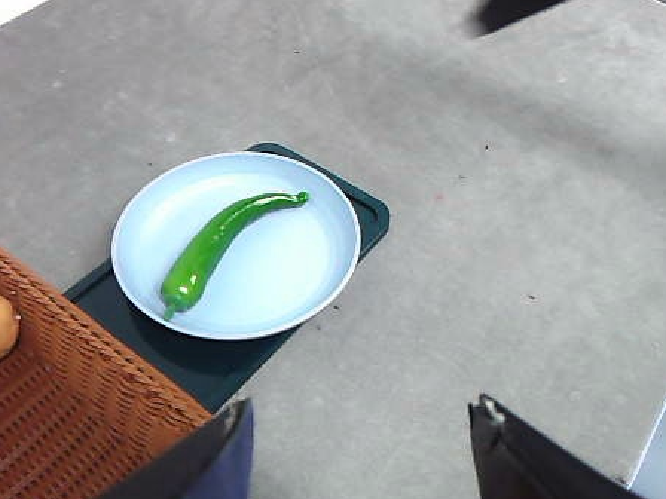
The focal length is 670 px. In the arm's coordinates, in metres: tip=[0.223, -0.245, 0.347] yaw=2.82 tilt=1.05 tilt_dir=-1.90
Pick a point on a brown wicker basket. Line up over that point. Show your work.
Brown wicker basket: pixel (43, 416)
Where the gripper would land: below the image
Offset right in the image: about -0.216 m
Offset up in the image: about 0.165 m
Image right, in the arm's axes = (cos(yaw), sin(yaw)) = (cos(2.82), sin(2.82)) = (-0.949, 0.316)
Image up, in the arm's axes = (-sin(yaw), cos(yaw)) = (-0.316, -0.949)
Move = offset right * image right + offset up * image up = -0.216 * (-0.949, 0.316) + 0.165 * (-0.316, -0.949) = (0.153, -0.225) m
New position = tip + move = (0.223, -0.245) + (0.153, -0.225) = (0.376, -0.470) m
Length of the move = sqrt(0.153^2 + (-0.225)^2) = 0.272 m
Lined up to begin with (within 0.02 m)? 0.272 >= 0.02, so no
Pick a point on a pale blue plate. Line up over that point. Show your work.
Pale blue plate: pixel (302, 266)
Where the gripper would land: below the image
Offset right in the image: about -0.047 m
Offset up in the image: about 0.312 m
Image right, in the arm's axes = (cos(yaw), sin(yaw)) = (cos(2.82), sin(2.82)) = (-0.949, 0.316)
Image up, in the arm's axes = (-sin(yaw), cos(yaw)) = (-0.316, -0.949)
Move = offset right * image right + offset up * image up = -0.047 * (-0.949, 0.316) + 0.312 * (-0.316, -0.949) = (-0.054, -0.311) m
New position = tip + move = (0.223, -0.245) + (-0.054, -0.311) = (0.169, -0.556) m
Length of the move = sqrt((-0.054)^2 + (-0.311)^2) = 0.316 m
Lined up to begin with (within 0.02 m)? 0.316 >= 0.02, so no
